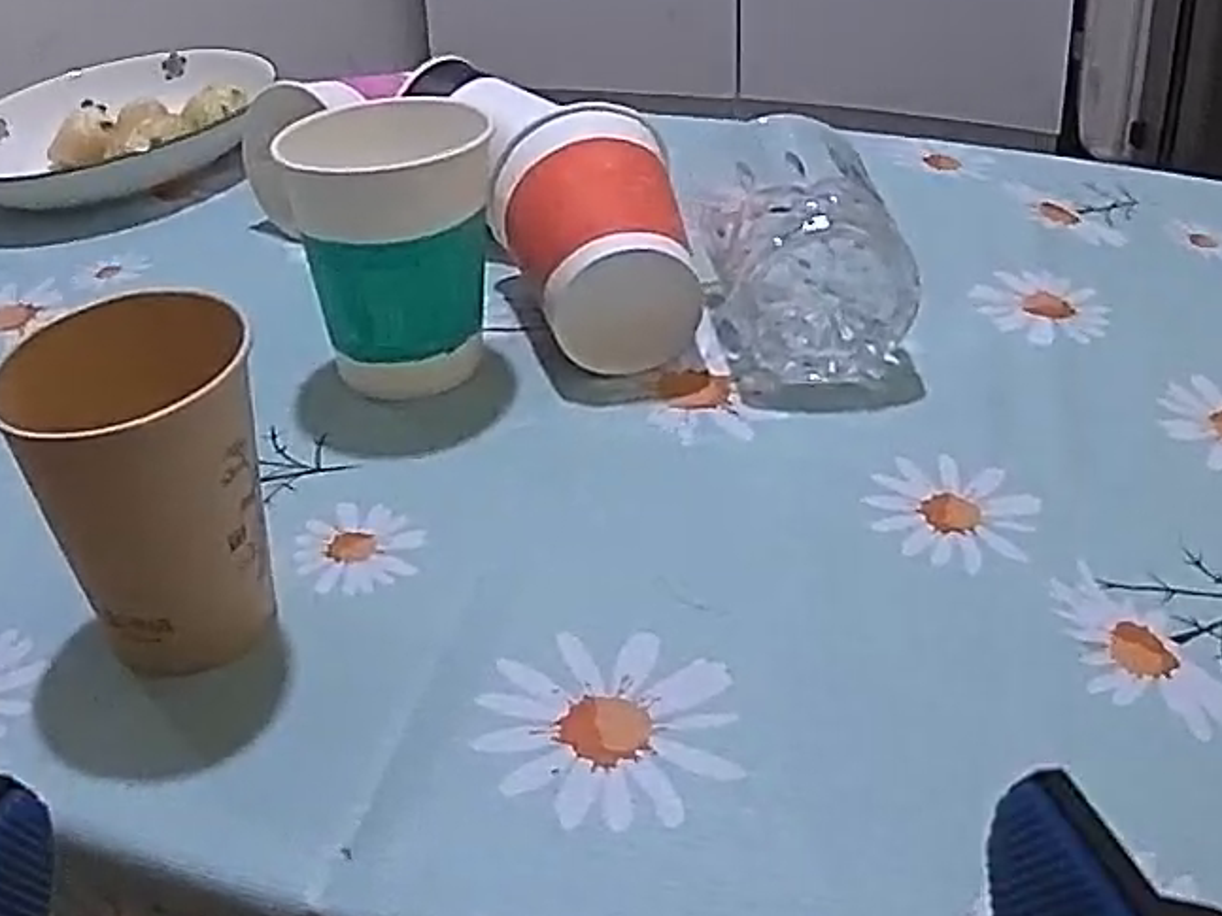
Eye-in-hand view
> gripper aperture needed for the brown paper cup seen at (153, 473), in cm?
5.7
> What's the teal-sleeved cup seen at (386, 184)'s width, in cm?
6.1
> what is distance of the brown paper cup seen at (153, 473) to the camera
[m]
0.266
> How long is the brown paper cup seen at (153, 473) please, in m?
0.105
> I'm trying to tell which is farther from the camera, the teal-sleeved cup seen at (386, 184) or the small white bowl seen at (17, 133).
small white bowl
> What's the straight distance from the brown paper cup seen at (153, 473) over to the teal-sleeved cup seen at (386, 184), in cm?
13.6
